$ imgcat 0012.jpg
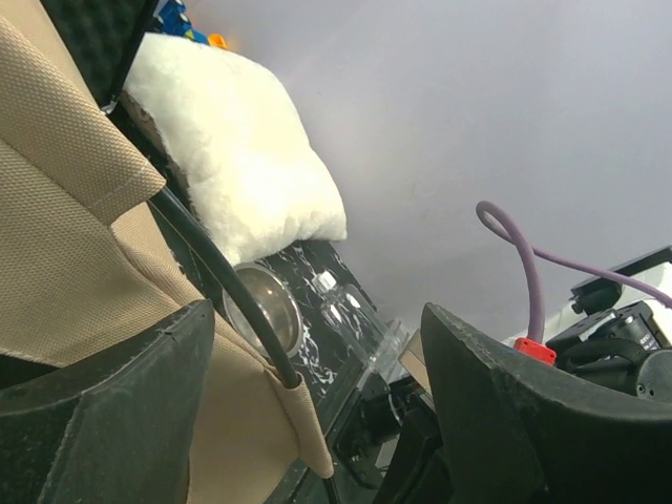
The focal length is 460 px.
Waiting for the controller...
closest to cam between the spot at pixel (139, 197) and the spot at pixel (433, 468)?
The closer one is the spot at pixel (139, 197).
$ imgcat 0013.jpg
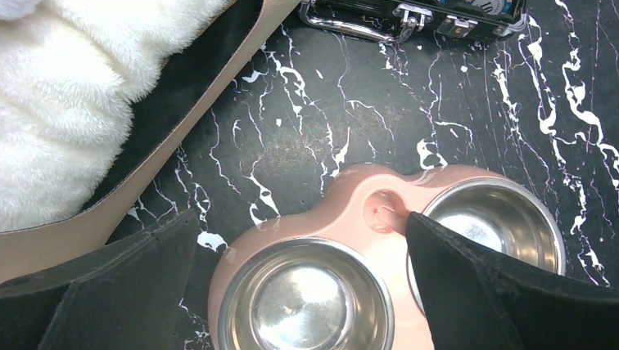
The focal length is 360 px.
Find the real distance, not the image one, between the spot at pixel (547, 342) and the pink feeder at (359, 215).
Somewhere around 8.3 inches.
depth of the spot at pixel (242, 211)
Looks like 12.4 inches.
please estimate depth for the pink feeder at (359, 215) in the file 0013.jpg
Roughly 10.8 inches from the viewpoint.
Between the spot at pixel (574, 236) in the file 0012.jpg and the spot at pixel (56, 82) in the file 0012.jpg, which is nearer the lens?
The spot at pixel (56, 82) in the file 0012.jpg, it seems.
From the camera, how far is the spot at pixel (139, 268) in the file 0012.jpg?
Estimated at 5.2 inches.
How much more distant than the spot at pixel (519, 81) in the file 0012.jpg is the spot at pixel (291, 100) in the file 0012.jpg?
5.6 inches farther.
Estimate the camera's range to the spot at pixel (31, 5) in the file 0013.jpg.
Roughly 7.1 inches.
